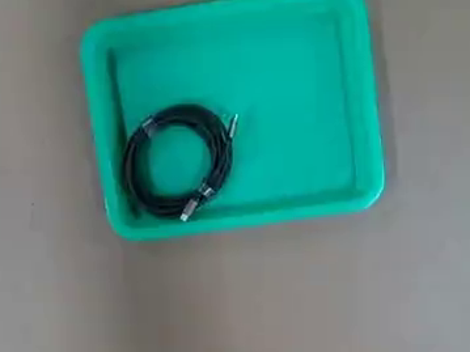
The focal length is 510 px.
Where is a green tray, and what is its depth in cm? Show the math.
Pixel: (279, 59)
Endpoints: (95, 132), (375, 92)
Apparent size = √((375 − 95)² + (132 − 92)²) = 283 px
True size ≈ 33.2 cm
Distance = focal length × true size ÷ apparent size = 510 × 33.2 ÷ 283 = 59.8 cm
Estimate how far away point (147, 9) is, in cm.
61.4
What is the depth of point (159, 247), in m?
0.65
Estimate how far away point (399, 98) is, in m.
0.60
